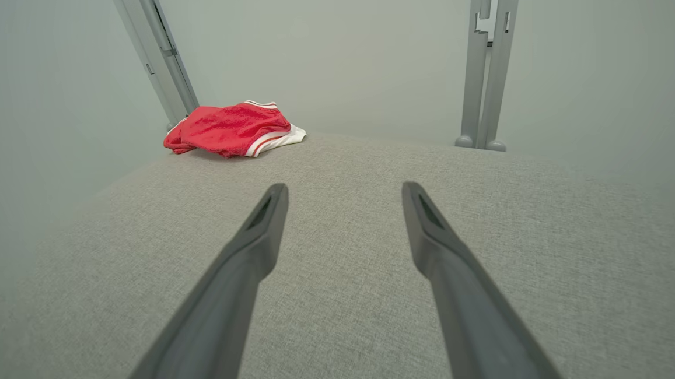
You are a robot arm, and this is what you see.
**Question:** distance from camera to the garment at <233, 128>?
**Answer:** 49.5 cm

